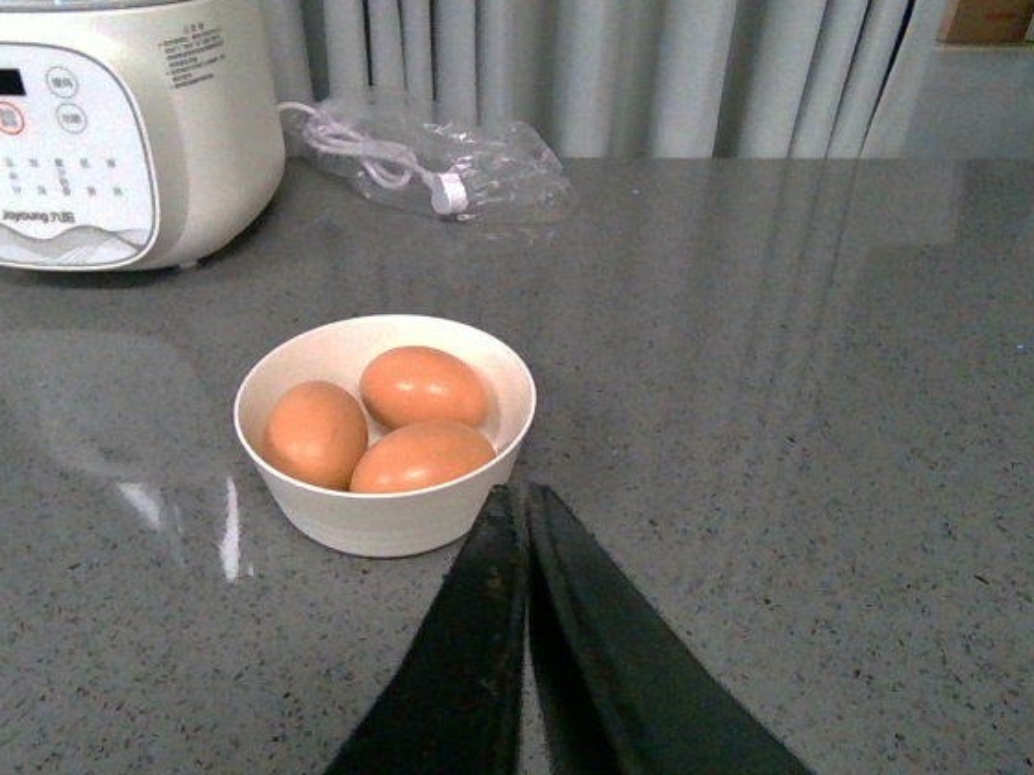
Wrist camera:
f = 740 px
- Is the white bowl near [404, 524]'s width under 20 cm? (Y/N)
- Y.
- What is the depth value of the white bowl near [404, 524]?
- 25.9 cm.
